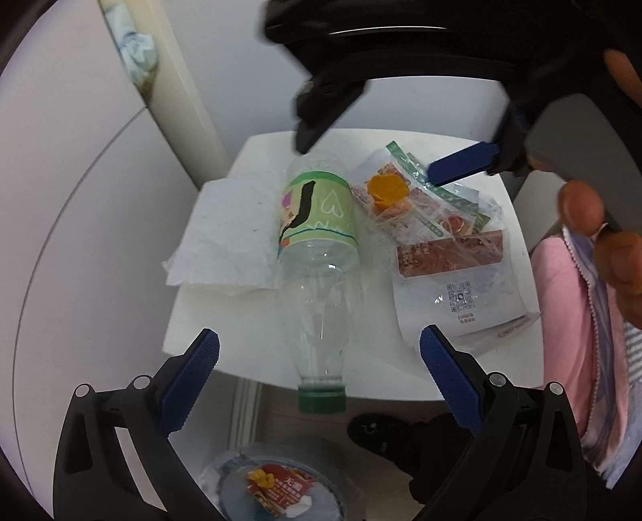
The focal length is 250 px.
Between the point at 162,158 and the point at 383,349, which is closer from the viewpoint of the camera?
the point at 383,349

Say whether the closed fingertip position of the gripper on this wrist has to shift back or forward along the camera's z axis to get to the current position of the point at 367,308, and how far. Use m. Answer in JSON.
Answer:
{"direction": "forward", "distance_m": 0.101}

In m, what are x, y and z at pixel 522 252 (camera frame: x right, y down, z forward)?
(0.261, -0.016, 0.232)

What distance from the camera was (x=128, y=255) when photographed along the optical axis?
10.72 inches

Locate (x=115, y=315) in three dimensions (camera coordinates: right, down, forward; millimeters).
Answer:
(-263, 67, 244)

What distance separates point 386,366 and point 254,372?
4.80 inches

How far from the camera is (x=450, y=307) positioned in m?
0.215

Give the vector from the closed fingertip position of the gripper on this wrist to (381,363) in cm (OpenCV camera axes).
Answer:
(6.0, 5.4, 7.4)

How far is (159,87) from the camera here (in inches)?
11.43

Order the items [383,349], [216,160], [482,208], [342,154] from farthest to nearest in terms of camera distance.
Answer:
[216,160]
[342,154]
[482,208]
[383,349]

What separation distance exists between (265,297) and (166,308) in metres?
0.218

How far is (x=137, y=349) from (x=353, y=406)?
62.0cm

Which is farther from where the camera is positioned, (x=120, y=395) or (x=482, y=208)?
(x=482, y=208)

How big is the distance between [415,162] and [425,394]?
0.298 m

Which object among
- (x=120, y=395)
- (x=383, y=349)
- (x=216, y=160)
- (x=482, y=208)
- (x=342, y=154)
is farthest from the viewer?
(x=216, y=160)

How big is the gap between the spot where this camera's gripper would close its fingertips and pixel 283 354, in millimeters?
108

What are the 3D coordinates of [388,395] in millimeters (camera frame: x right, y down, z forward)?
(64, 115, 189)

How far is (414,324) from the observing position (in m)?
0.215

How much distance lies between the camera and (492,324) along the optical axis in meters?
0.199

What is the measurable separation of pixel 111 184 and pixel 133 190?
42 millimetres

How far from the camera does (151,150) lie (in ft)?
0.979

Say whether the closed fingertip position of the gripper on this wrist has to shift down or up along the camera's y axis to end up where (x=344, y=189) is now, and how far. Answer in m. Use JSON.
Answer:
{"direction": "up", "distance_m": 0.113}

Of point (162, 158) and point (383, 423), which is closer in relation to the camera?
point (162, 158)

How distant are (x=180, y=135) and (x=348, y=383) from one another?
1.665ft

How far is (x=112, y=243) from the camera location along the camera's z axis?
24.4 cm

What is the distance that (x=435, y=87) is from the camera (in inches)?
12.43

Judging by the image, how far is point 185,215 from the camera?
399mm
